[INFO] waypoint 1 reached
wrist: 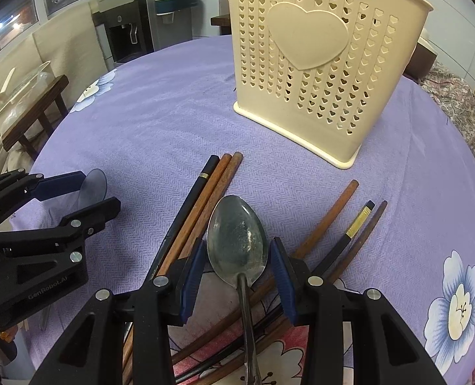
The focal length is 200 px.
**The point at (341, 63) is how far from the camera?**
Close to 95 millimetres.

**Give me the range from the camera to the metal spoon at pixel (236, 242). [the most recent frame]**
Looks like 114 millimetres.

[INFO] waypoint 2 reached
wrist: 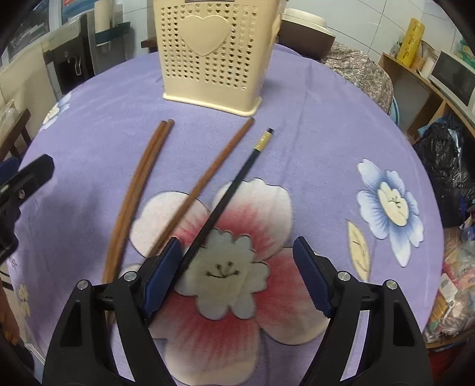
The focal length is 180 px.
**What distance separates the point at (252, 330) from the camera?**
Its depth is about 94 millimetres.

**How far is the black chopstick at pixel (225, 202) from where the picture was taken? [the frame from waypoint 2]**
It's roughly 142 millimetres from the lens.

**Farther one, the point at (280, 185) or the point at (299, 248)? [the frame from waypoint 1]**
I think the point at (280, 185).

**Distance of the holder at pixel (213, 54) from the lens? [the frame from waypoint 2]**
About 150 millimetres from the camera.

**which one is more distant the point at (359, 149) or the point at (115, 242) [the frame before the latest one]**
The point at (359, 149) is more distant.

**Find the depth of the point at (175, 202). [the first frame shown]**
The depth is 143 millimetres.

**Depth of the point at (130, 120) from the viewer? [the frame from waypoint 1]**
It's roughly 195 millimetres from the lens.

